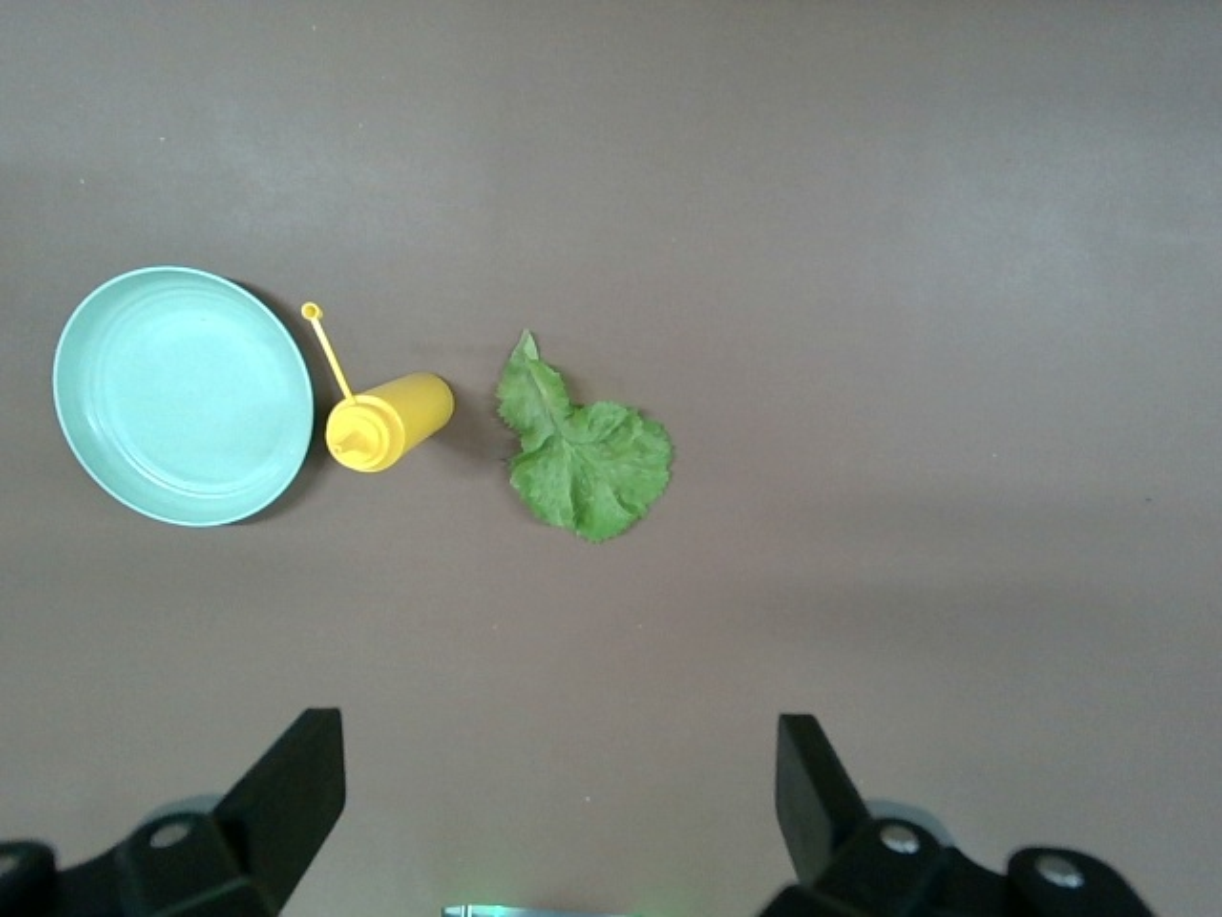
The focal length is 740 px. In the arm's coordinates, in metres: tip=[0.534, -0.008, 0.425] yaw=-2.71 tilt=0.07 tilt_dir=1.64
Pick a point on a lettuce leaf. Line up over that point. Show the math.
Lettuce leaf: pixel (583, 461)
Going straight down, the gripper lands at: (609, 443)
Offset right in the image ≈ -0.021 m
Offset up in the image ≈ -0.014 m
Image right, in the arm's axes = (cos(yaw), sin(yaw)) = (cos(-2.71), sin(-2.71)) = (-0.908, -0.418)
Image up, in the arm's axes = (-sin(yaw), cos(yaw)) = (0.418, -0.908)
Move = offset right × image right + offset up × image up = -0.021 × (-0.908, -0.418) + (-0.014) × (0.418, -0.908) = (0.013, 0.021) m
Goal = tip + move = (0.534, -0.008) + (0.013, 0.021) = (0.547, 0.013) m
Distance to move = √(0.013² + 0.021²) = 0.025 m
Lined up to begin with (within 0.02 m)? 0.025 ≥ 0.02, so no
